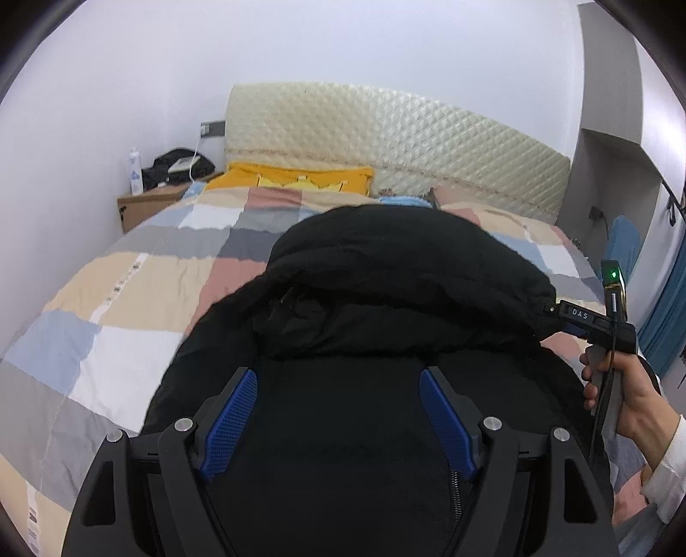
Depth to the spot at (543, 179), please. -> That's 92.8 cm.
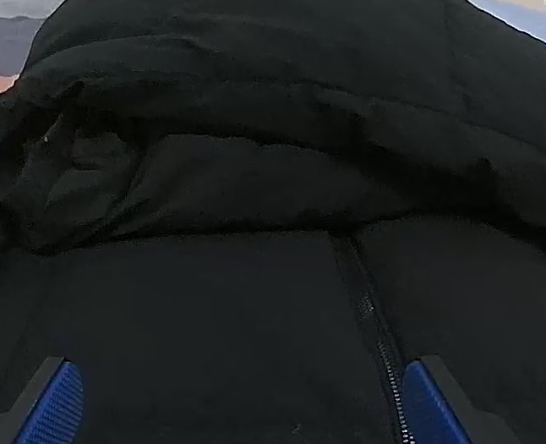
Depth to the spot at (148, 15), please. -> That's 29.0 cm.
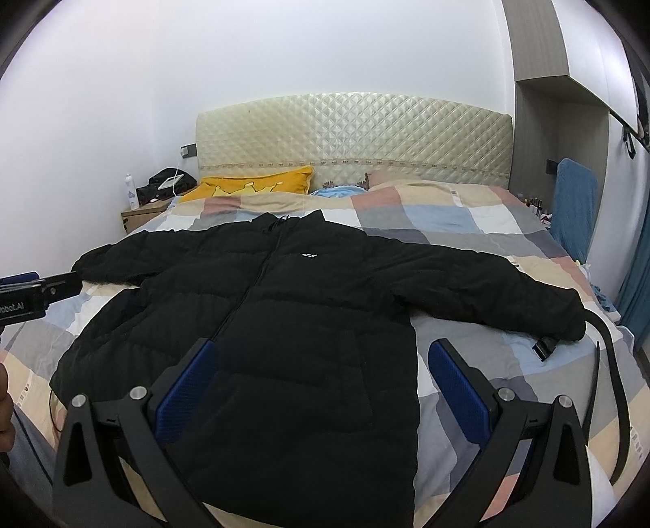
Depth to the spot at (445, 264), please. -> That's 45.4 cm.
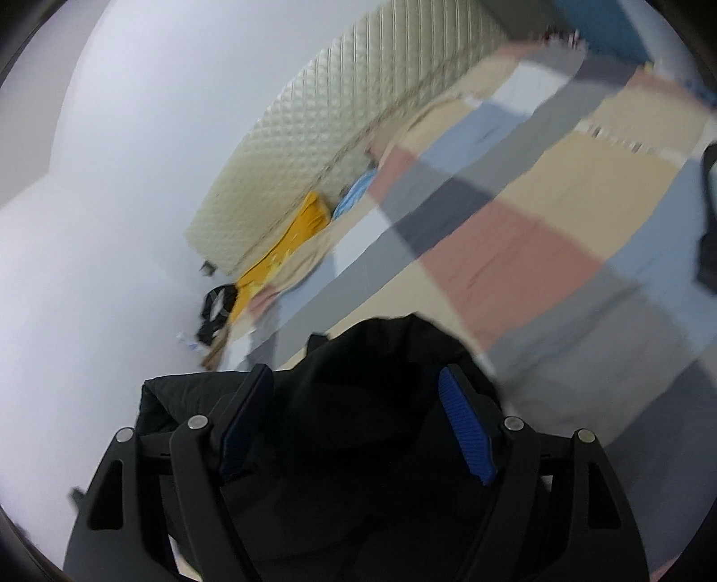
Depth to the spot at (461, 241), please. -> That's 40.6 cm.
